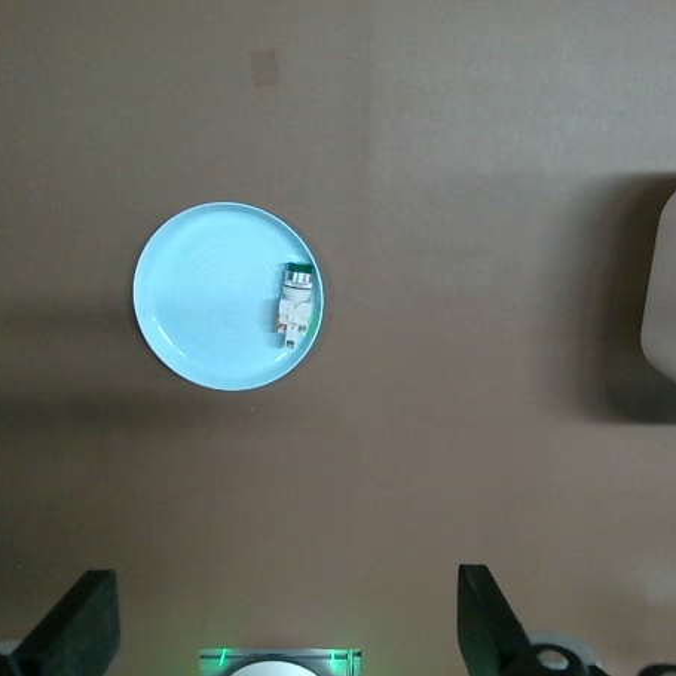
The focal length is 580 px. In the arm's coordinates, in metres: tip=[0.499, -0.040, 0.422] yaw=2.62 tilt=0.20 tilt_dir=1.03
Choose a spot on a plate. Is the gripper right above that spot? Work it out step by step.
Plate: at (202, 296)
Where the gripper would land: (317, 304)
Gap right in the picture ≈ -0.115 m
Gap up in the picture ≈ 0.008 m
Picture right, in the arm's axes = (cos(yaw), sin(yaw)) = (cos(2.62), sin(2.62)) = (-0.867, 0.498)
Picture up, in the arm's axes = (-sin(yaw), cos(yaw)) = (-0.498, -0.867)
Move = gap right * picture right + gap up * picture up = -0.115 * (-0.867, 0.498) + 0.008 * (-0.498, -0.867) = (0.096, -0.064) m
Target = tip + move = (0.499, -0.040) + (0.096, -0.064) = (0.595, -0.104) m
Length of the move = sqrt(0.096^2 + (-0.064)^2) = 0.115 m
Lined up (within 0.02 m)? 0.115 >= 0.02, so no
